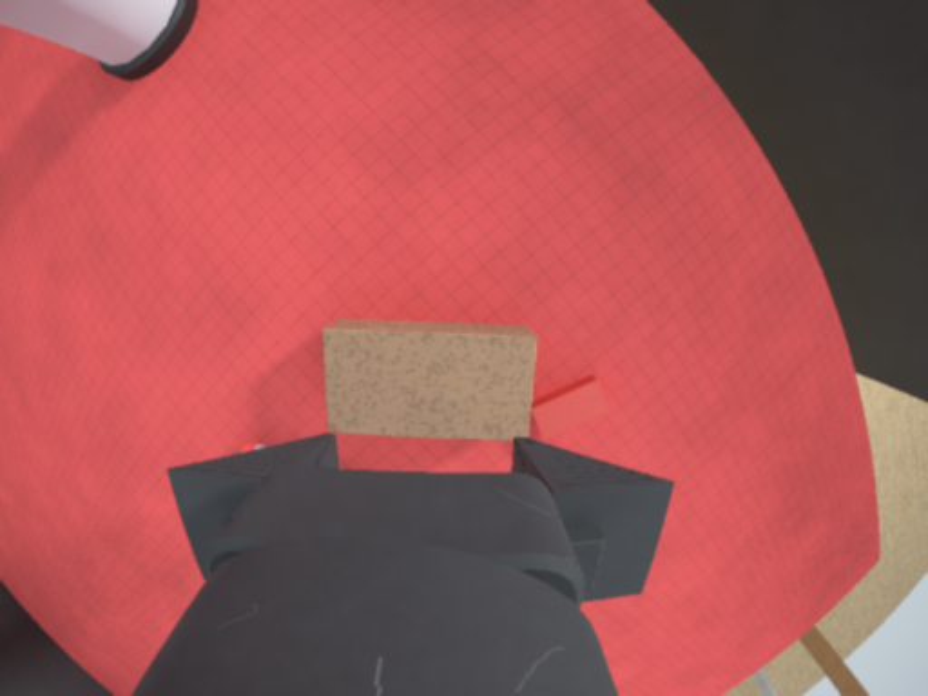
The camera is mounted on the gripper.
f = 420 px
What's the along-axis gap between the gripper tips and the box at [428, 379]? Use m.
0.072m
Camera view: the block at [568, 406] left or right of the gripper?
right
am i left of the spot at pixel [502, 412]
yes
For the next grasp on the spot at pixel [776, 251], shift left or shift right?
right
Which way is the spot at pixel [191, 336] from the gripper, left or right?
left
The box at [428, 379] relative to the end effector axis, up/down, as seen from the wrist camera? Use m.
up by 0.006m
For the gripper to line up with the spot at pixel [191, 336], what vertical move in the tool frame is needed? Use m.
up by 0.024m
